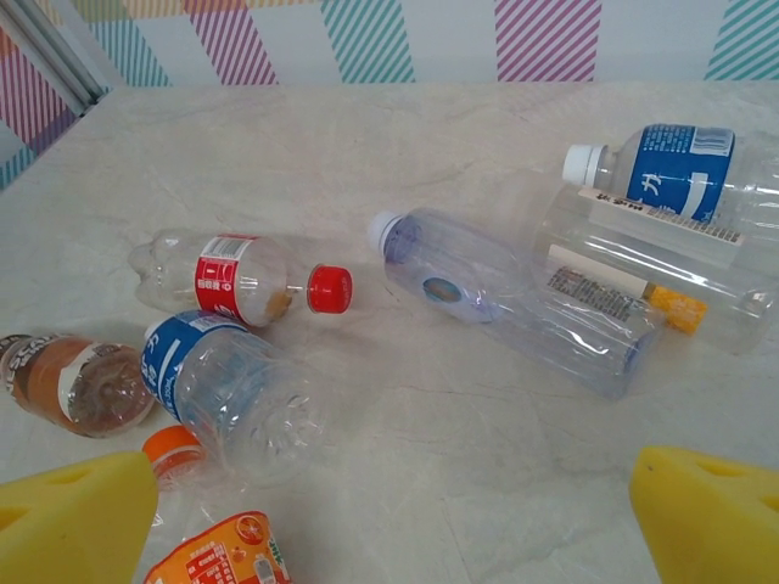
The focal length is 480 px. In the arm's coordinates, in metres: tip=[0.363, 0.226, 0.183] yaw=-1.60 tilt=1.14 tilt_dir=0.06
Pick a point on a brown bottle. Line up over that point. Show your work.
Brown bottle: at (67, 378)
Where the gripper would land: below the image
Offset right in the image ≈ -0.211 m
Offset up in the image ≈ 0.102 m
Image right, in the arm's axes = (cos(yaw), sin(yaw)) = (cos(-1.60), sin(-1.60)) = (-0.029, -1.000)
Image up, in the arm's axes = (-sin(yaw), cos(yaw)) = (1.000, -0.029)
Move = offset right × image right + offset up × image up = -0.211 × (-0.029, -1.000) + 0.102 × (1.000, -0.029) = (0.108, 0.208) m
Goal = tip + move = (0.363, 0.226) + (0.108, 0.208) = (0.471, 0.434) m
Length of the move = √(0.108² + 0.208²) = 0.234 m
Lined up before the move (within 0.02 m)? 0.234 ≥ 0.02, so no
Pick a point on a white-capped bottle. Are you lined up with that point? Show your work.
White-capped bottle: at (657, 158)
Where the gripper would land: below the image
Offset right in the image ≈ 0.137 m
Offset up in the image ≈ 0.198 m
Image right, in the arm's axes = (cos(yaw), sin(yaw)) = (cos(-1.60), sin(-1.60)) = (-0.029, -1.000)
Image up, in the arm's axes = (-sin(yaw), cos(yaw)) = (1.000, -0.029)
Move = offset right × image right + offset up × image up = 0.137 × (-0.029, -1.000) + 0.198 × (1.000, -0.029) = (0.194, -0.143) m
Goal = tip + move = (0.363, 0.226) + (0.194, -0.143) = (0.557, 0.083) m
Length of the move = √(0.194² + (-0.143)²) = 0.241 m
Lined up (within 0.02 m)? 0.241 ≥ 0.02, so no
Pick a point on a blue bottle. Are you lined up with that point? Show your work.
Blue bottle: at (224, 383)
Where the gripper would land: below the image
Offset right in the image ≈ -0.105 m
Offset up in the image ≈ 0.084 m
Image right, in the arm's axes = (cos(yaw), sin(yaw)) = (cos(-1.60), sin(-1.60)) = (-0.029, -1.000)
Image up, in the arm's axes = (-sin(yaw), cos(yaw)) = (1.000, -0.029)
Move = offset right × image right + offset up × image up = -0.105 × (-0.029, -1.000) + 0.084 × (1.000, -0.029) = (0.087, 0.103) m
Goal = tip + move = (0.363, 0.226) + (0.087, 0.103) = (0.450, 0.329) m
Length of the move = √(0.087² + 0.103²) = 0.135 m
Lined up (within 0.02 m)? 0.135 ≥ 0.02, so no
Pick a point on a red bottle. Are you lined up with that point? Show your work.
Red bottle: at (237, 278)
Where the gripper would land: below the image
Offset right in the image ≈ -0.119 m
Offset up in the image ≈ 0.164 m
Image right, in the arm's axes = (cos(yaw), sin(yaw)) = (cos(-1.60), sin(-1.60)) = (-0.029, -1.000)
Image up, in the arm's axes = (-sin(yaw), cos(yaw)) = (1.000, -0.029)
Move = offset right × image right + offset up × image up = -0.119 × (-0.029, -1.000) + 0.164 × (1.000, -0.029) = (0.167, 0.114) m
Goal = tip + move = (0.363, 0.226) + (0.167, 0.114) = (0.530, 0.340) m
Length of the move = √(0.167² + 0.114²) = 0.202 m
Lined up (within 0.02 m)? 0.202 ≥ 0.02, so no
